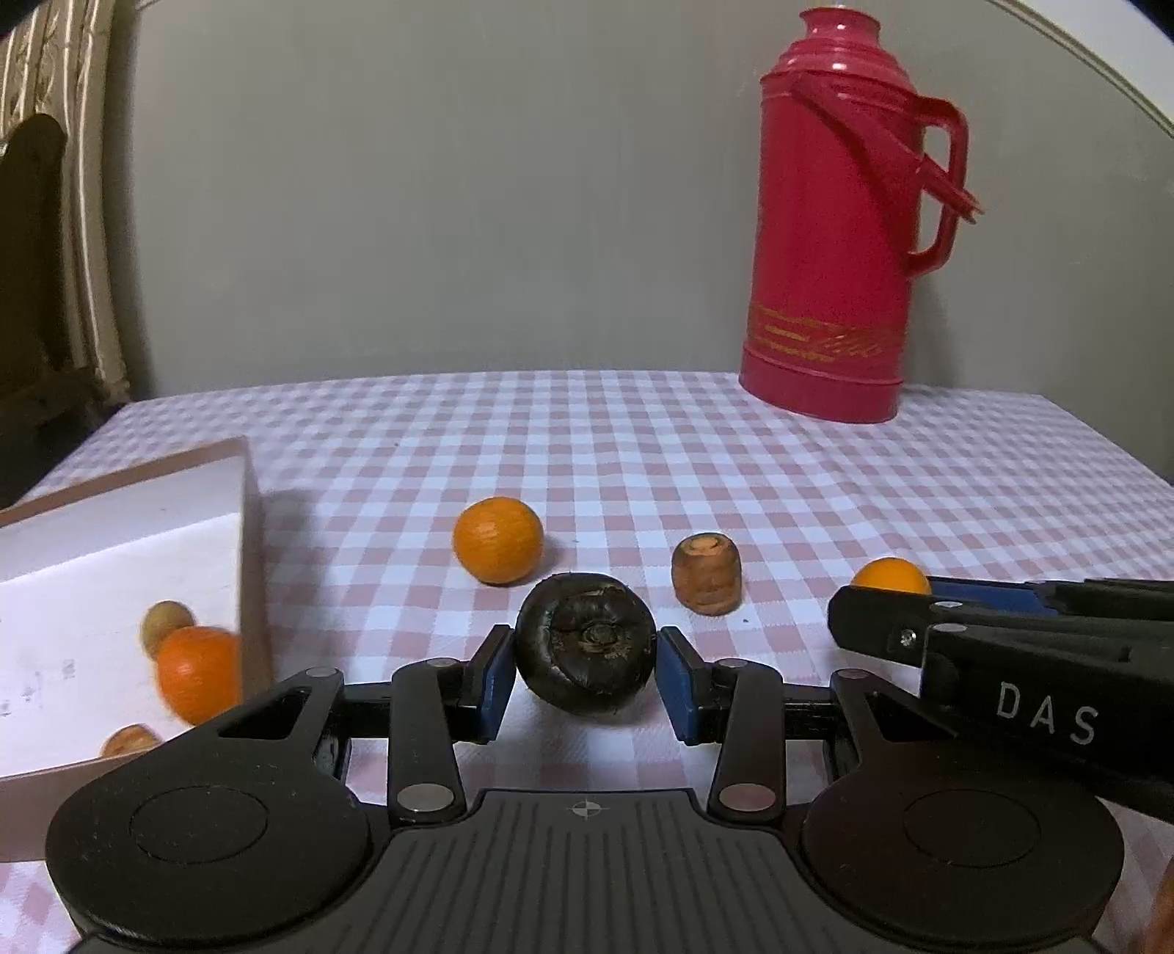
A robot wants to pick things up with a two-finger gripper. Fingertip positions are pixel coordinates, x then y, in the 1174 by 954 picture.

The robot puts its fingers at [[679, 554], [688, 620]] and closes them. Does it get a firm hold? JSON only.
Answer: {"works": true}

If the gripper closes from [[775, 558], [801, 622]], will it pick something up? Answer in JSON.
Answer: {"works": false, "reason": "misses"}

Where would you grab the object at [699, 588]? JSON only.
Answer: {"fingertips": [[644, 578], [764, 598]]}

